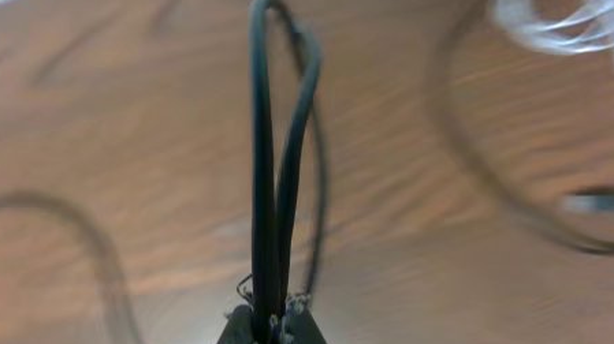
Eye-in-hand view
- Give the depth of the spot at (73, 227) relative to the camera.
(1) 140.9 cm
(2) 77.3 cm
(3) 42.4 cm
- 3
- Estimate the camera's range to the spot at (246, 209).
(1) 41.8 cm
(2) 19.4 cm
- 1
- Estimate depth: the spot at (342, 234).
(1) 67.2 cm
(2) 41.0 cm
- 2
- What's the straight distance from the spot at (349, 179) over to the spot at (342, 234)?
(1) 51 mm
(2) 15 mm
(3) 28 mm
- 1
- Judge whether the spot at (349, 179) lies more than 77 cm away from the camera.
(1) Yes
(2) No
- 2
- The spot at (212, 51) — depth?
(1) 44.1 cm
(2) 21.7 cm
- 1
